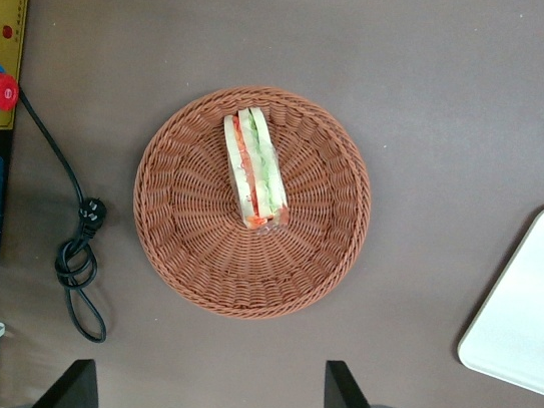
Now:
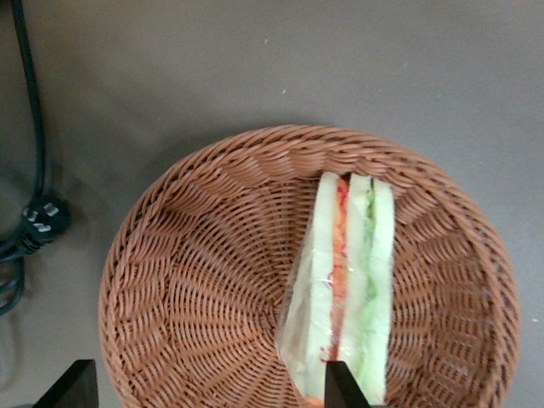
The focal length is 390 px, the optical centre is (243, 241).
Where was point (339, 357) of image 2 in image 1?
[257, 197]
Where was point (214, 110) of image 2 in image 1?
[156, 111]
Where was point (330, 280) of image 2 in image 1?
[242, 166]
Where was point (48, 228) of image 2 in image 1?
[96, 216]
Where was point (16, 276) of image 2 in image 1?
[89, 256]
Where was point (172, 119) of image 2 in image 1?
[136, 126]
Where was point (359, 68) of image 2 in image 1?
[221, 52]
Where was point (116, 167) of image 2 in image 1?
[117, 167]
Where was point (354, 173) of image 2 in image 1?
[239, 110]
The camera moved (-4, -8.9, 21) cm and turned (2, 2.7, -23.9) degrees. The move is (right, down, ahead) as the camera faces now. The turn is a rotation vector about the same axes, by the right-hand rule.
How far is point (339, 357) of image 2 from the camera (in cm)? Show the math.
Same point in image 1: (257, 197)
Lens distortion: small
With the camera's turn undone = (257, 197) rotated by (-2, -2.7, 23.9) degrees = (253, 216)
Shift in y = 216 - 357 = -141 px
Pixels from centre = 216 - 241 = -25 px
Depth = (focal length * move down - pixels from centre * move ahead) / shift = (390 * (-8.9) - (-25) * 21) / (-141) = (-3471 - (-525)) / (-141) = -2946 / (-141) = 20.9 cm
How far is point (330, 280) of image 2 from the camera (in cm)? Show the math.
Same point in image 1: (242, 166)
Lens distortion: small
With the camera's turn undone = (242, 166) rotated by (-2, -2.7, 23.9) degrees = (252, 182)
Shift in y = 182 - 280 = -98 px
Pixels from centre = 182 - 241 = -59 px
Depth = (focal length * move down - pixels from centre * move ahead) / shift = (390 * (-8.9) - (-59) * 21) / (-98) = (-3471 - (-1239)) / (-98) = -2232 / (-98) = 22.8 cm
